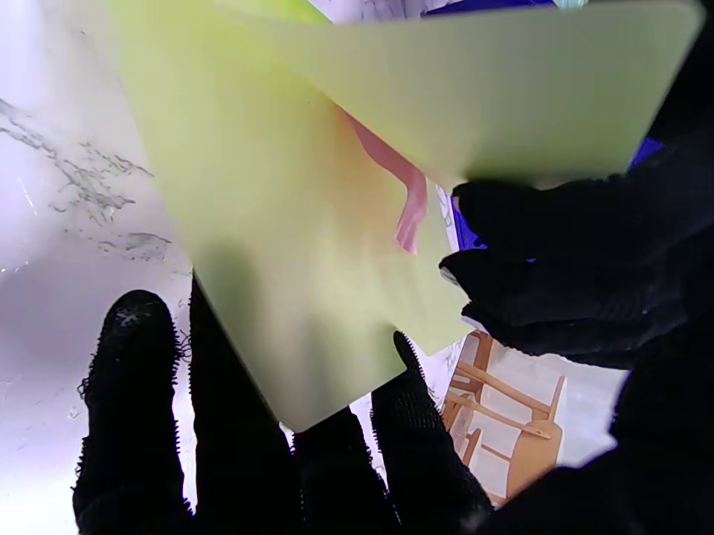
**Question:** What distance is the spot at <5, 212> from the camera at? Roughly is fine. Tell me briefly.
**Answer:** The camera is 14 cm from the spot at <5, 212>.

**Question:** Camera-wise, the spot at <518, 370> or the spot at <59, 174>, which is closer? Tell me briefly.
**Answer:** The spot at <59, 174>, I think.

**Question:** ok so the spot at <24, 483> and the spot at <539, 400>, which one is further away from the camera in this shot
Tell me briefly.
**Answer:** My answer is the spot at <539, 400>.

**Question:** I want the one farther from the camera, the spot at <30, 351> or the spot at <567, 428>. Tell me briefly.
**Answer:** the spot at <567, 428>

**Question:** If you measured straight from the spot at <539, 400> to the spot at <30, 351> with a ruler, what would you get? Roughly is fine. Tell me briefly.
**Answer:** 69 cm

